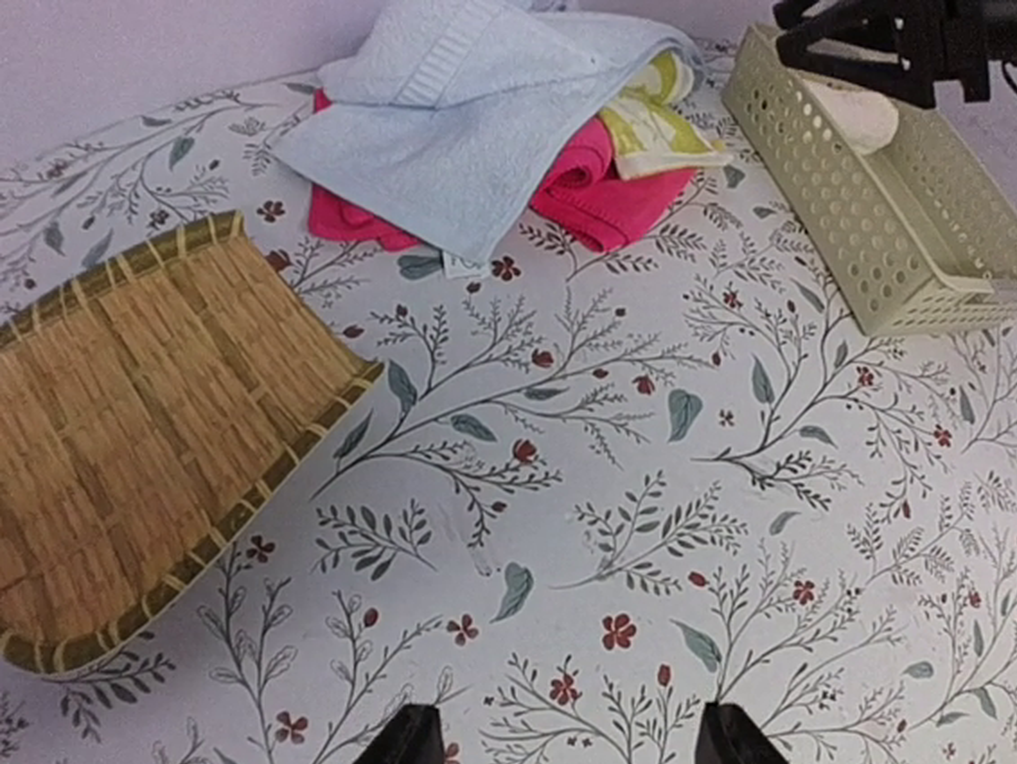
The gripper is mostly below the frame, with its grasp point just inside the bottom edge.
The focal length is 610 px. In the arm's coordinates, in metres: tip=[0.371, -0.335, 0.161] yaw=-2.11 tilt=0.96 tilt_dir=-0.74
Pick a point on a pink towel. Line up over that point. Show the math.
Pink towel: pixel (608, 211)
Where the gripper would land: (465, 724)
Error right in the image ≈ 0.061 m
Error up in the image ≈ 0.280 m
Image right, in the arm's axes = (cos(yaw), sin(yaw)) = (cos(-2.11), sin(-2.11)) = (-0.513, -0.858)
Image up, in the arm's axes = (-sin(yaw), cos(yaw)) = (0.858, -0.513)
Move = error right × image right + error up × image up = 0.061 × (-0.513, -0.858) + 0.280 × (0.858, -0.513) = (0.209, -0.196) m
New position = tip + move = (0.371, -0.335) + (0.209, -0.196) = (0.580, -0.531) m
Length of the move = √(0.209² + (-0.196)²) = 0.287 m
Lined up before the move (within 0.02 m)? 0.287 ≥ 0.02, so no
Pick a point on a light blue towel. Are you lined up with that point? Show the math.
Light blue towel: pixel (460, 97)
Where the gripper would land: (465, 724)
Error right in the image ≈ -0.038 m
Error up in the image ≈ 0.306 m
Image right, in the arm's axes = (cos(yaw), sin(yaw)) = (cos(-2.11), sin(-2.11)) = (-0.513, -0.858)
Image up, in the arm's axes = (-sin(yaw), cos(yaw)) = (0.858, -0.513)
Move = error right × image right + error up × image up = -0.038 × (-0.513, -0.858) + 0.306 × (0.858, -0.513) = (0.282, -0.124) m
New position = tip + move = (0.371, -0.335) + (0.282, -0.124) = (0.653, -0.459) m
Length of the move = √(0.282² + (-0.124)²) = 0.308 m
Lined up (within 0.02 m)? 0.308 ≥ 0.02, so no
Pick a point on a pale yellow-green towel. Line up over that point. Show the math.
Pale yellow-green towel: pixel (656, 142)
Where the gripper would land: (465, 724)
Error right in the image ≈ 0.085 m
Error up in the image ≈ 0.324 m
Image right, in the arm's axes = (cos(yaw), sin(yaw)) = (cos(-2.11), sin(-2.11)) = (-0.513, -0.858)
Image up, in the arm's axes = (-sin(yaw), cos(yaw)) = (0.858, -0.513)
Move = error right × image right + error up × image up = 0.085 × (-0.513, -0.858) + 0.324 × (0.858, -0.513) = (0.234, -0.239) m
New position = tip + move = (0.371, -0.335) + (0.234, -0.239) = (0.605, -0.574) m
Length of the move = √(0.234² + (-0.239)²) = 0.334 m
Lined up before the move (within 0.02 m)? 0.334 ≥ 0.02, so no
